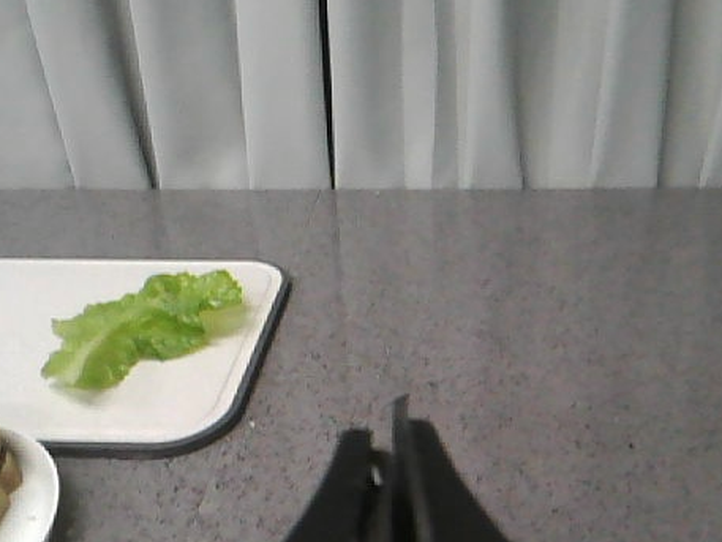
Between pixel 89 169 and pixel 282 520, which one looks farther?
pixel 89 169

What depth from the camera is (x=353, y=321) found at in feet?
1.906

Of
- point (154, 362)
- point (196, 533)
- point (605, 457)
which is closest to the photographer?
point (196, 533)

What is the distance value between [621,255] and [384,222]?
220 mm

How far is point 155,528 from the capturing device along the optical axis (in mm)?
406

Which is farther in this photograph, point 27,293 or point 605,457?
point 27,293

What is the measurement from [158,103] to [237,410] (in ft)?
1.428

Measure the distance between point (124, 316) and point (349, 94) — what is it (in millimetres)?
349

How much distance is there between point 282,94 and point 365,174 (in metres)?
0.120

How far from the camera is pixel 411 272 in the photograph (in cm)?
64.7

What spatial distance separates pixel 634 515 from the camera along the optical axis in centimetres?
39.9

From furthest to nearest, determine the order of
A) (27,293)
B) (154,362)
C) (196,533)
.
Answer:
(27,293) → (154,362) → (196,533)

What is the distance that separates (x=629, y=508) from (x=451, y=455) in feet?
0.323

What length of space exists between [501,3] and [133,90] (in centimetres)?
38.5

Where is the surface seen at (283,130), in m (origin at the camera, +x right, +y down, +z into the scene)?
(-0.080, -0.146, 0.810)

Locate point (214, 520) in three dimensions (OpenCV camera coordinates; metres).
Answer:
(-0.077, 0.130, 0.409)

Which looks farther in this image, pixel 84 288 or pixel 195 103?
pixel 195 103

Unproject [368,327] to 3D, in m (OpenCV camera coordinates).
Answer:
(0.006, 0.042, 0.573)

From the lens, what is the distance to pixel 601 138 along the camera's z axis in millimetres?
762

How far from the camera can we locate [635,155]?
77.5 centimetres

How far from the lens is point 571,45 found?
0.733m

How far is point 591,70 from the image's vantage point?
0.738 m

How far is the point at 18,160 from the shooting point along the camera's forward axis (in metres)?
0.851
